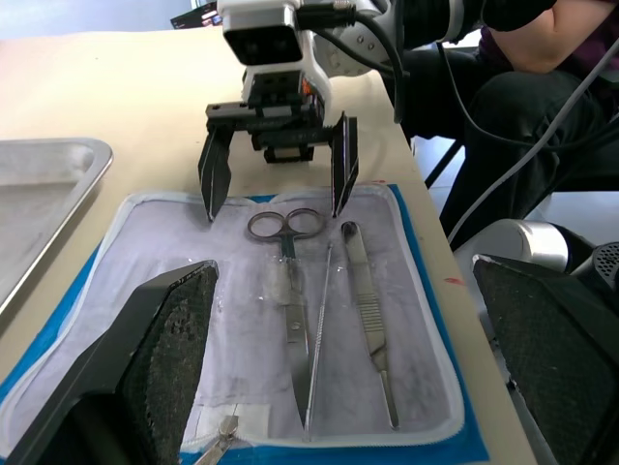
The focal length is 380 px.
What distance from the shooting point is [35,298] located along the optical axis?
0.20m

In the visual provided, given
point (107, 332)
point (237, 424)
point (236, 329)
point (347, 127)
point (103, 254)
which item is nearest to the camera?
point (107, 332)

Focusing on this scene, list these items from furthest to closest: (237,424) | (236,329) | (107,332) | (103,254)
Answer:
(103,254), (236,329), (237,424), (107,332)

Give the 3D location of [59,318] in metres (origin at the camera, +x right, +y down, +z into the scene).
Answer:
(-0.124, 0.043, 0.187)

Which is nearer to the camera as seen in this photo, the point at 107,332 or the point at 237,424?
the point at 107,332

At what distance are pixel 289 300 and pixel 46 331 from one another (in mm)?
117

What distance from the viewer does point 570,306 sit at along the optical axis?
0.07 meters

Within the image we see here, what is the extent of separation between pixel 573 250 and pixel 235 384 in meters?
0.35

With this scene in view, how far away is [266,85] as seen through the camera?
0.833ft

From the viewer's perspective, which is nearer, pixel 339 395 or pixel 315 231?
pixel 339 395

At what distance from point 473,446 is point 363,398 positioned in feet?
0.14

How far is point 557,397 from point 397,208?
0.17 metres

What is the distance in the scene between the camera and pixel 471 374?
156 millimetres

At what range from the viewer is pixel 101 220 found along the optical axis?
0.25m

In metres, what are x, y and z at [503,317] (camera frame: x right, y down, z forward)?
(0.044, 0.019, 0.086)

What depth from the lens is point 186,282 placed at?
3.16 inches

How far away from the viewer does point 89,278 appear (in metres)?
0.20

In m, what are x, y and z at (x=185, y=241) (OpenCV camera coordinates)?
(-0.070, 0.006, 0.215)

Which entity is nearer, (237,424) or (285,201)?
(237,424)

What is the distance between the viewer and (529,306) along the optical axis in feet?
0.25

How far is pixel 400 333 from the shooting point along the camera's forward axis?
0.17 meters

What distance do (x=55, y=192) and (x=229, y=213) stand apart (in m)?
0.15

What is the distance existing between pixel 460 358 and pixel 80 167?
0.29m
